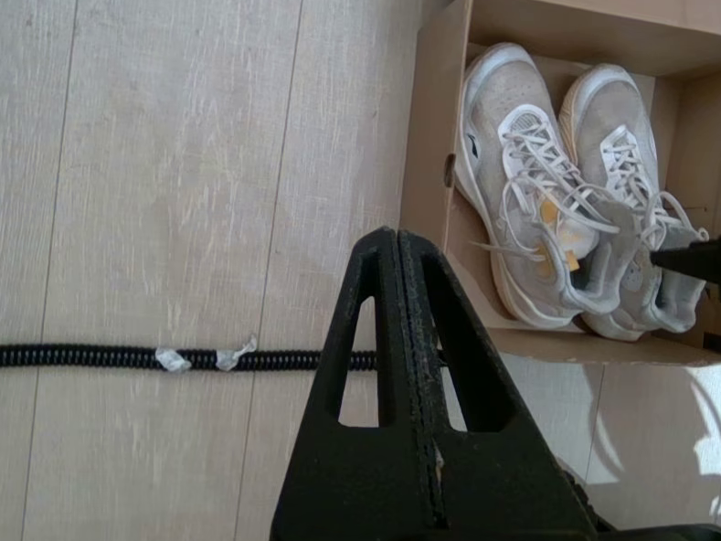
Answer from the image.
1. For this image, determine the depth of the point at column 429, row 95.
23.0 in
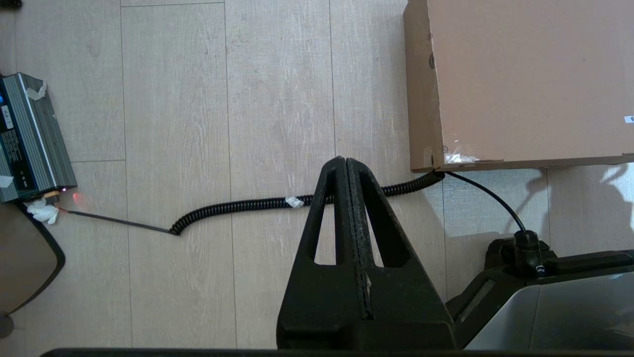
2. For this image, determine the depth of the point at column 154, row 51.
25.2 in
